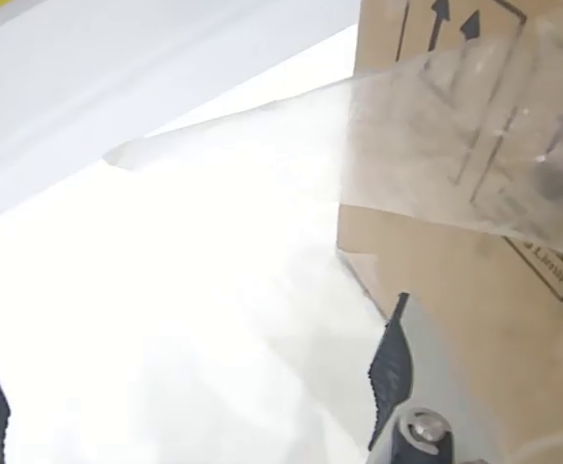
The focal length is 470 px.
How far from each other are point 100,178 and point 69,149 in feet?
3.355

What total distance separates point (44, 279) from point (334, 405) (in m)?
0.167

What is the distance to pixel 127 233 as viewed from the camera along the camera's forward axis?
25.7 cm

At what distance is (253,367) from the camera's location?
21.2 cm

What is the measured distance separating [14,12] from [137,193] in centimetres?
178.8

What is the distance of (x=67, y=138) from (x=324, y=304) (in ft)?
3.886

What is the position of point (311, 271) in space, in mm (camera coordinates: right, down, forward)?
(15, 20, 240)

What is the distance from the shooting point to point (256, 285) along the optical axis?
0.773 feet

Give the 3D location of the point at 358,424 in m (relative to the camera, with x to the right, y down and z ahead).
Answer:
(0.032, 0.081, 0.198)

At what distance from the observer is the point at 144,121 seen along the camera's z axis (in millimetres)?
1219

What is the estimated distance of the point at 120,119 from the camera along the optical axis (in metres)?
1.229

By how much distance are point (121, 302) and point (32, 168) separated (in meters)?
1.102

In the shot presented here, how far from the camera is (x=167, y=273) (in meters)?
0.241

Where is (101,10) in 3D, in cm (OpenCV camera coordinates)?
(-60.9, -77.1, 154.4)

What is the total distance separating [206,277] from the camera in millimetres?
239

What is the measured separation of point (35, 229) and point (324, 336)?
182mm

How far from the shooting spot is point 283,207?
26.2cm

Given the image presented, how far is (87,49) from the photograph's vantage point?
1.422 meters
